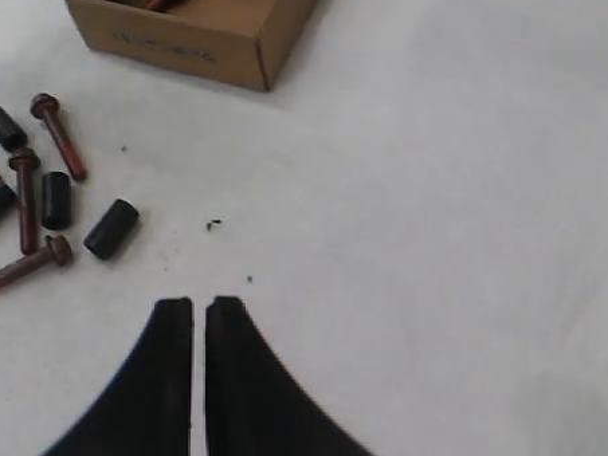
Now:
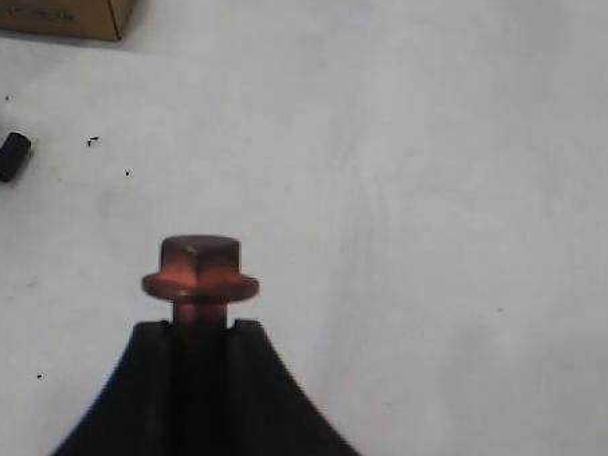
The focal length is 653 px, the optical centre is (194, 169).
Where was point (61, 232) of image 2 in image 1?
hidden
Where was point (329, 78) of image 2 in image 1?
[550, 186]
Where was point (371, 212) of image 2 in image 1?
[593, 411]
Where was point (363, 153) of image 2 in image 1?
[591, 312]
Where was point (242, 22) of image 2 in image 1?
[432, 86]
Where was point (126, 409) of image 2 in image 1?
on the gripper
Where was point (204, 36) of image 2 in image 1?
[378, 101]
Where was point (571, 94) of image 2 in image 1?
out of view
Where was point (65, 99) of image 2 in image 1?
[189, 161]
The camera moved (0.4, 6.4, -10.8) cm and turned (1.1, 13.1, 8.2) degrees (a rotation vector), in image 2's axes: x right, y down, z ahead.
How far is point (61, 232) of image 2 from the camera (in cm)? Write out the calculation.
Match in image 1: hidden, so can't triangulate
Estimated depth ≈ 44.5 cm
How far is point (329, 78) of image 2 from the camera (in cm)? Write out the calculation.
Match in image 1: (550, 186)
Lens distortion: small
Corrected for the turn = (550, 186) rotated by (-1.1, -13.1, -8.2) degrees = (375, 160)
Parallax in y = 160 - 78 = 82 px
Pixels from centre = 160 - 169 = -9 px
Depth = (focal length · move down - pixels from centre · move ahead) / parallax = (653 · 6.4 - (-9) · (-10.8)) / 82 = (4179.2 - 97.2) / 82 = 4082 / 82 = 49.8 cm
